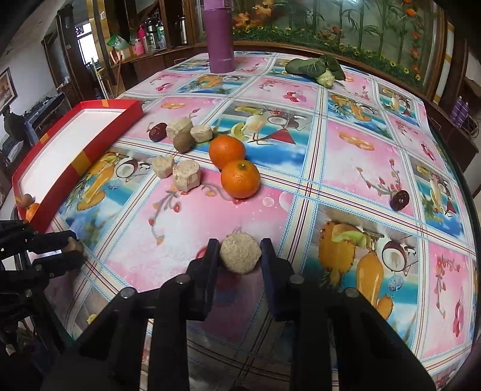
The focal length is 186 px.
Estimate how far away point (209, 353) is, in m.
0.09
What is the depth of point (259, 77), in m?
0.35
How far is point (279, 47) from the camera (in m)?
0.89
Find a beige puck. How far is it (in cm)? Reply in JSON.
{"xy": [239, 253], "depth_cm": 11.4}
